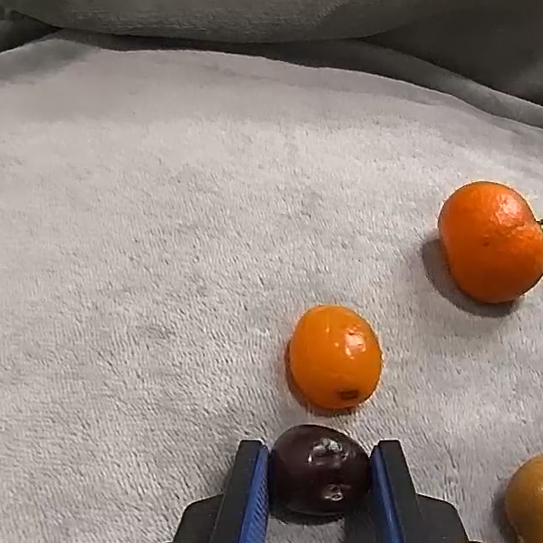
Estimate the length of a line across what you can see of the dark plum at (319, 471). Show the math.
Actual size ≈ 2.1 cm
Endpoints: (317, 519), (322, 426)
Apparent size = √((322 − 317)² + (519 − 426)²) = 93 px
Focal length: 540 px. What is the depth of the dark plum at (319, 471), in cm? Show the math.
Distance from the camera = focal length × actual size / apparent size = 540 × 2.1 / 93 = 12.2 cm
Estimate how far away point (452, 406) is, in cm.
14.9
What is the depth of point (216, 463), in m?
0.122
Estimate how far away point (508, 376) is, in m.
0.160
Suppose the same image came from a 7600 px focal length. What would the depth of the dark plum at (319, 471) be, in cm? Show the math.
Distance from the camera = focal length × actual size / apparent size = 7600 × 2.1 / 93 = 171.6 cm
